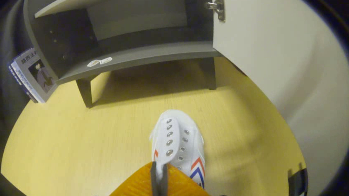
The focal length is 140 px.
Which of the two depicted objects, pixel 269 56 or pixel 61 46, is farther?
pixel 61 46

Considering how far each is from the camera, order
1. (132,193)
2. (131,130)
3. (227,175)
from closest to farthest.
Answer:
(132,193), (227,175), (131,130)

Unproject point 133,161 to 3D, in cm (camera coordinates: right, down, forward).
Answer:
(-6.9, 12.5, 20.3)

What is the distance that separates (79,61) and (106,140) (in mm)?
224

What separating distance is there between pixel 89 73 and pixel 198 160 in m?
0.243

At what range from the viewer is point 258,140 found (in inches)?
8.34

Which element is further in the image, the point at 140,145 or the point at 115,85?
the point at 115,85

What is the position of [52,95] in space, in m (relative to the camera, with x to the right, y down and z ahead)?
(-0.467, -0.029, 0.372)

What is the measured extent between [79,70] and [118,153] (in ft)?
0.661

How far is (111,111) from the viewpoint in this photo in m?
0.289

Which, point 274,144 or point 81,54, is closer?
point 274,144

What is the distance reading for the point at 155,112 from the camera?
0.921ft

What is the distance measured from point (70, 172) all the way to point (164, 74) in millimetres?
368

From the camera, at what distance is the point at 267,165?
169 mm

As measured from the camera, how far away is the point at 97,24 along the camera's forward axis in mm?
364

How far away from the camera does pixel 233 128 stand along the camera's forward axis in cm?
23.7

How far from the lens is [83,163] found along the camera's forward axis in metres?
0.191

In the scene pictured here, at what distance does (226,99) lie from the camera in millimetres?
298

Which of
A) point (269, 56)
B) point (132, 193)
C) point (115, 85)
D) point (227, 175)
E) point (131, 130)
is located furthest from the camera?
point (115, 85)

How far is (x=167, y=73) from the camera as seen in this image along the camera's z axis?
37.9 cm

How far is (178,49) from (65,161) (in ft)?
1.152

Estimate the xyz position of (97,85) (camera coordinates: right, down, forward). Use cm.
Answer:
(-23.1, -5.1, 36.6)

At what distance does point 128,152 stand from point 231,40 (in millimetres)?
271
